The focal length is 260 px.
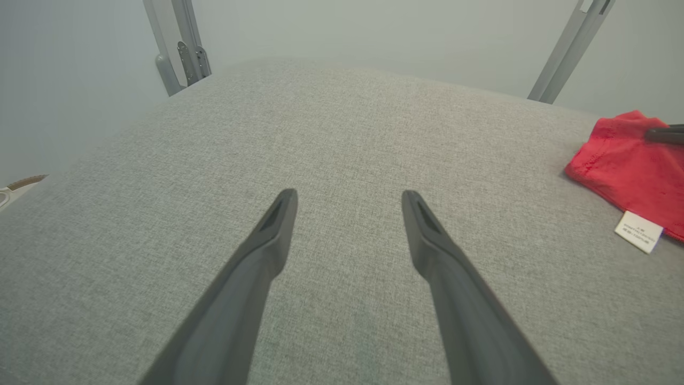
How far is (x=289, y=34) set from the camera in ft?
2.362

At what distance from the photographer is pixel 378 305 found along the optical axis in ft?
0.511

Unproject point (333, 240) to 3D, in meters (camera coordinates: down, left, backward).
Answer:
(0.039, 0.004, -0.182)

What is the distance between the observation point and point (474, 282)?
6.5 cm

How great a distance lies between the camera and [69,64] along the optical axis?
1.658 ft

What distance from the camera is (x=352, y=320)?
150mm

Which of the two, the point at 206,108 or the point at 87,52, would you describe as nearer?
the point at 206,108

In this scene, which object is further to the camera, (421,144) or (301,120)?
(301,120)

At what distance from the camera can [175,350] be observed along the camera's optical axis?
5.1 centimetres

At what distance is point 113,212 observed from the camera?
19.2 cm

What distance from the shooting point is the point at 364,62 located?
0.716 m

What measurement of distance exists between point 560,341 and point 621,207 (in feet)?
0.462

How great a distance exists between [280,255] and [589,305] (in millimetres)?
197

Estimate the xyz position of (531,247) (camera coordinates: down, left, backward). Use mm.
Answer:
(45, -136, -182)

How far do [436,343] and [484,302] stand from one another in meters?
0.106

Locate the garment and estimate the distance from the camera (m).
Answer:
(624, 165), 0.211 m

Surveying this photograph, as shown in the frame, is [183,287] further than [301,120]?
No

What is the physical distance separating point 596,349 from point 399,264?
121mm
